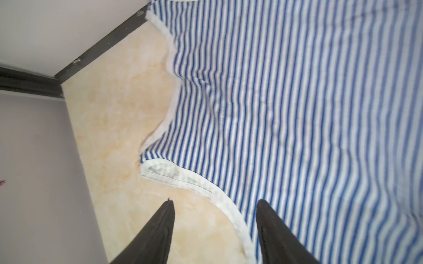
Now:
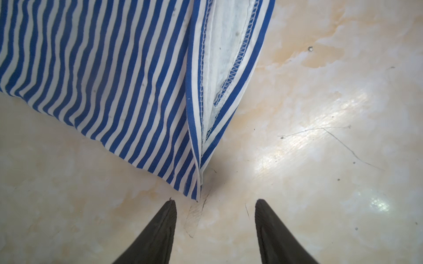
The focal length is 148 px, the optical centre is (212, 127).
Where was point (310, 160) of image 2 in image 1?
out of view
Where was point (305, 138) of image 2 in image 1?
out of view
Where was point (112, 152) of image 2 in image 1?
out of view
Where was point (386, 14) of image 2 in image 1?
out of view
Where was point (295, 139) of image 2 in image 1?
out of view
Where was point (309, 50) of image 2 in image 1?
out of view
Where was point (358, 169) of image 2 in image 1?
out of view
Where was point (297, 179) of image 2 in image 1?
out of view
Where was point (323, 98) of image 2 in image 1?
out of view
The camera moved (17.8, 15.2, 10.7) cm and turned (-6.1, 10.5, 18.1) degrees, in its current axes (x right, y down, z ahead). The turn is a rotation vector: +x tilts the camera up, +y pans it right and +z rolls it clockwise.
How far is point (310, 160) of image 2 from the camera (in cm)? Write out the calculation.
Match in image 1: out of view, so can't triangulate
Depth by eye: about 12.4 cm
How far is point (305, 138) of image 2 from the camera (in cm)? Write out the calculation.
Match in image 1: out of view, so can't triangulate
Depth by eye: about 12.1 cm
